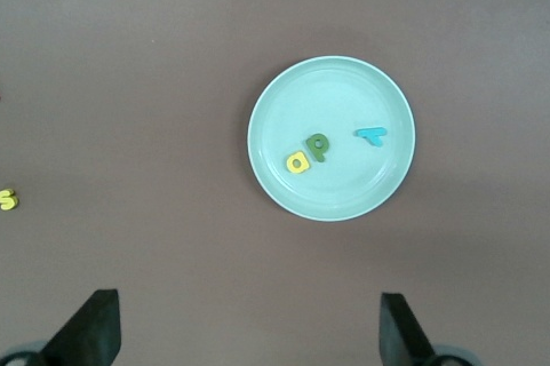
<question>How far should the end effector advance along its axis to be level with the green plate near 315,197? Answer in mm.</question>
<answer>~383 mm</answer>
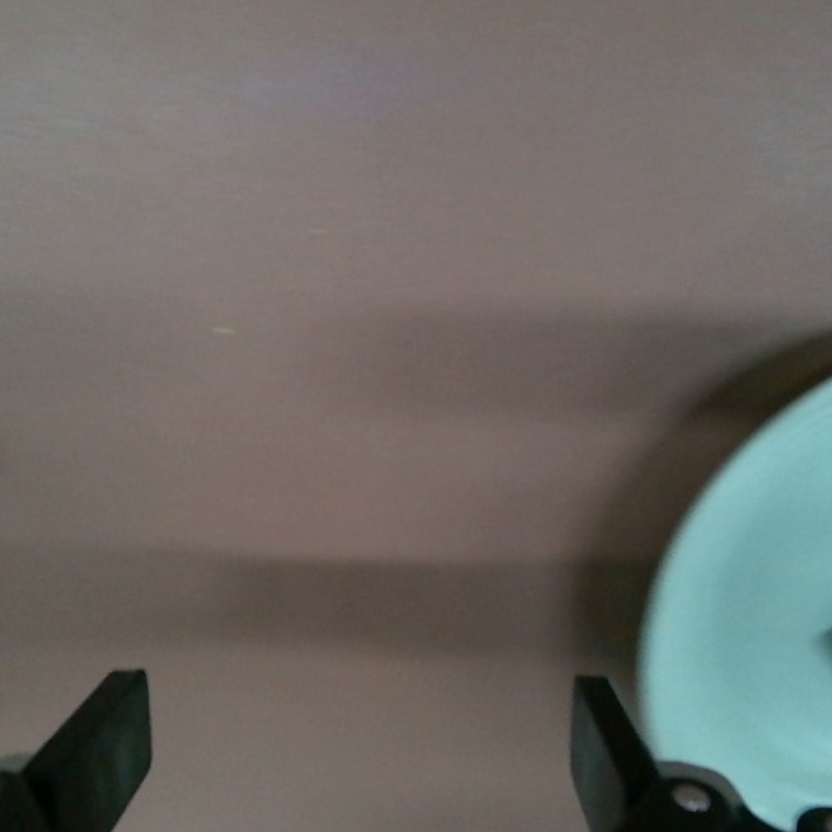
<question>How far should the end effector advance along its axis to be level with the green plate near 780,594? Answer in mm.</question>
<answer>~66 mm</answer>
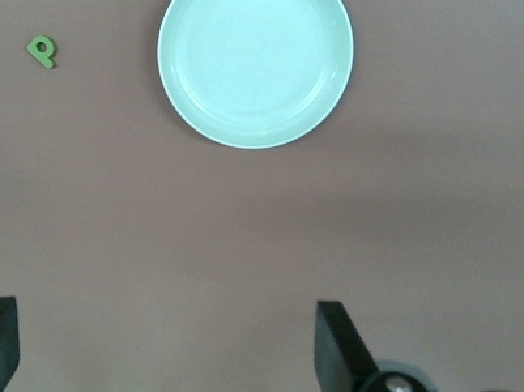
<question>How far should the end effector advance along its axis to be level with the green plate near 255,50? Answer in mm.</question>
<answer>~380 mm</answer>
